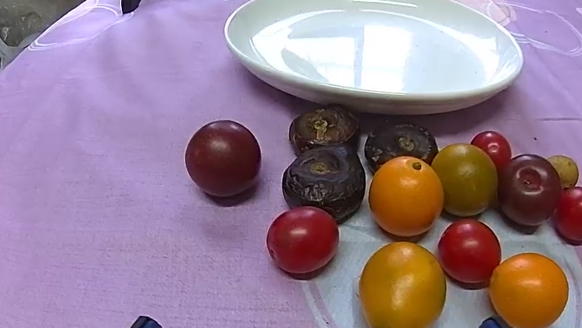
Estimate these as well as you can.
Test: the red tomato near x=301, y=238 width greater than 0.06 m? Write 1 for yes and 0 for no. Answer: 0
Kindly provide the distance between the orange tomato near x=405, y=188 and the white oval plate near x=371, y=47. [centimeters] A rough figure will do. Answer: I get 20 cm.
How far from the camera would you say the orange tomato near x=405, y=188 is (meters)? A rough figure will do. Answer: Its depth is about 0.17 m.
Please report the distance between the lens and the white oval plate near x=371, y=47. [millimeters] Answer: Close to 316 mm.
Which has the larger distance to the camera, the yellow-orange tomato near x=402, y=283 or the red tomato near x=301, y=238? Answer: Looks like the red tomato.
